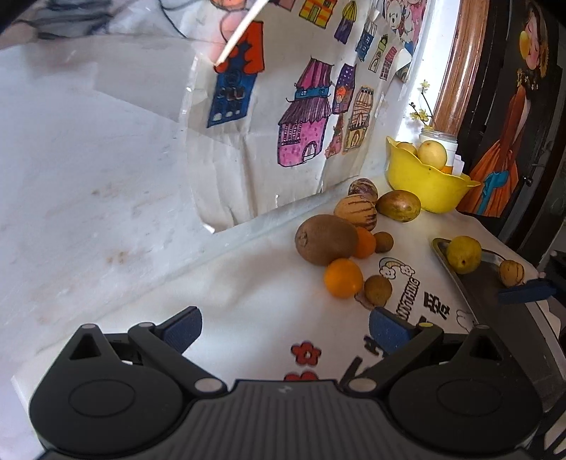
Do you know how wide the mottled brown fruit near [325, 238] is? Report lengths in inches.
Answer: 2.3 in
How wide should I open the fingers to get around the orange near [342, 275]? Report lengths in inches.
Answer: 1.3 in
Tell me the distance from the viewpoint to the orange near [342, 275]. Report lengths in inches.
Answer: 8.7 in
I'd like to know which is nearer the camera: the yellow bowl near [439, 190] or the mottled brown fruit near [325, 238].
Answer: The mottled brown fruit
